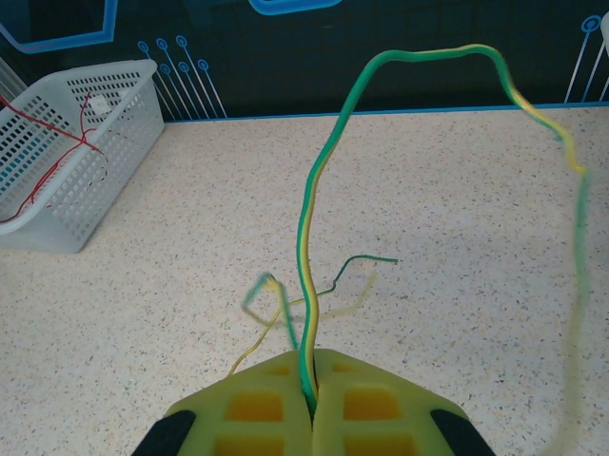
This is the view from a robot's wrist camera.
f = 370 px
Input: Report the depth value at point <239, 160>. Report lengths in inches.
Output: 21.4 inches.
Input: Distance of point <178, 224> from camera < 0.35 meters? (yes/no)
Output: No.
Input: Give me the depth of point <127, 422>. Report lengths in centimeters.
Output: 34.3 centimeters.
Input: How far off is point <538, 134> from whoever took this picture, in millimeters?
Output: 434 millimeters.
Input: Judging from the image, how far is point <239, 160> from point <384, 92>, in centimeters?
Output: 23.1 centimeters.
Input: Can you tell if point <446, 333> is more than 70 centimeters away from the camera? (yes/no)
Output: No.
